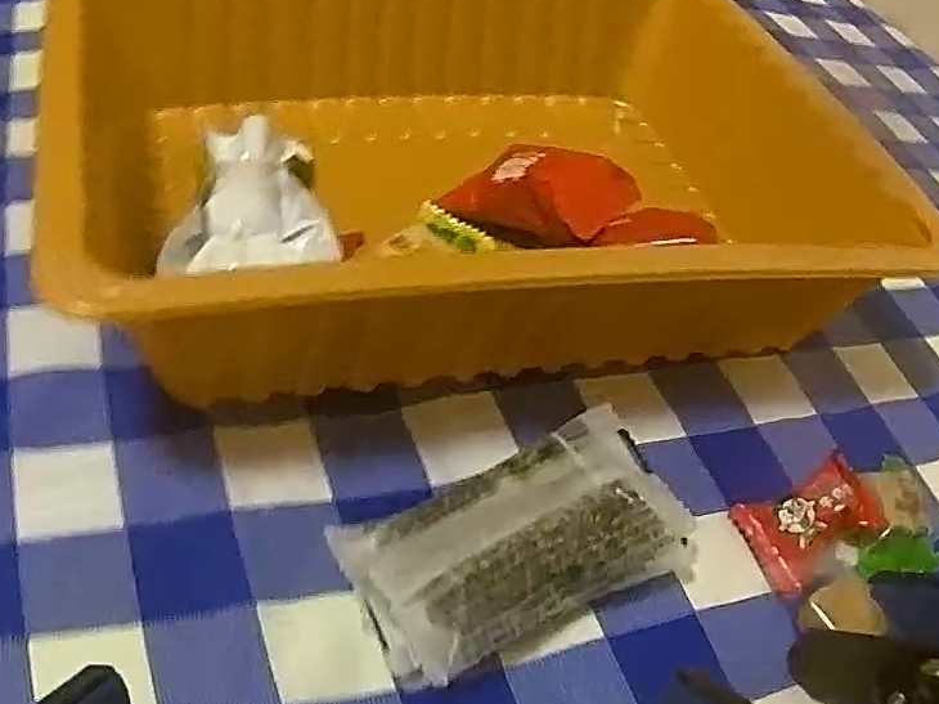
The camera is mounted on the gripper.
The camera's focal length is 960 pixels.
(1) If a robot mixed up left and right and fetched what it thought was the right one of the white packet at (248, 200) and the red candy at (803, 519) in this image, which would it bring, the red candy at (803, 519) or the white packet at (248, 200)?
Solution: The white packet.
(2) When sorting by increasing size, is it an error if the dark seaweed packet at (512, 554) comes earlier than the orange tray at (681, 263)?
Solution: No.
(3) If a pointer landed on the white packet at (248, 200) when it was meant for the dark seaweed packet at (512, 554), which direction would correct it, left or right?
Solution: Right.
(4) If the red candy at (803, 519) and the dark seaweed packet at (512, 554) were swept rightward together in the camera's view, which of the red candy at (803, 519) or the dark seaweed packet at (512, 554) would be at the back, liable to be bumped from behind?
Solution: The dark seaweed packet.
